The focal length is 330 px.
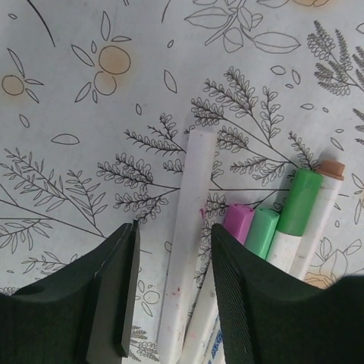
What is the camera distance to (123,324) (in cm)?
10.4

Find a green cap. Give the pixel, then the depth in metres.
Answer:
(299, 201), 0.147 metres

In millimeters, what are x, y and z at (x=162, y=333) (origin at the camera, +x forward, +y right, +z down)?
(166, -10, 78)

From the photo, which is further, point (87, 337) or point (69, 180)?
point (69, 180)

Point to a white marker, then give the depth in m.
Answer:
(193, 197), 0.144 m

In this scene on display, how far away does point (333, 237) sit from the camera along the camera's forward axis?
16.8cm

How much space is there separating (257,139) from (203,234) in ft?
0.169

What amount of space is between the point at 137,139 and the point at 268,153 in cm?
6.0

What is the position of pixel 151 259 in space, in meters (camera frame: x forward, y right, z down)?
(0.159, -0.015, 0.038)

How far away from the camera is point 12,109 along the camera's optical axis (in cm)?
13.3

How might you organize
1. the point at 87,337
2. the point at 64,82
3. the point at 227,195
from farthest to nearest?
1. the point at 227,195
2. the point at 64,82
3. the point at 87,337

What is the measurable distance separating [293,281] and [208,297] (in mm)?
87

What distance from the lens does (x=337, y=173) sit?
0.146 metres

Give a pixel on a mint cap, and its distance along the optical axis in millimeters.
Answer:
[262, 230], 150 millimeters

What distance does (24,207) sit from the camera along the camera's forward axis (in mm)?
145

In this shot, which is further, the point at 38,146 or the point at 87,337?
the point at 38,146

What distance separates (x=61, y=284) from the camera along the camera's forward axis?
75 millimetres

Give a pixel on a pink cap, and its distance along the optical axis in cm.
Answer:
[237,221], 15.0 cm

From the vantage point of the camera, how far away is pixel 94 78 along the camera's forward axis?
13.4 cm

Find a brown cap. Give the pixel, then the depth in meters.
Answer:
[332, 168], 0.147 meters

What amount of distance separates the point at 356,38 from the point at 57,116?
133mm

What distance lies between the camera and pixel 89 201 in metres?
0.148
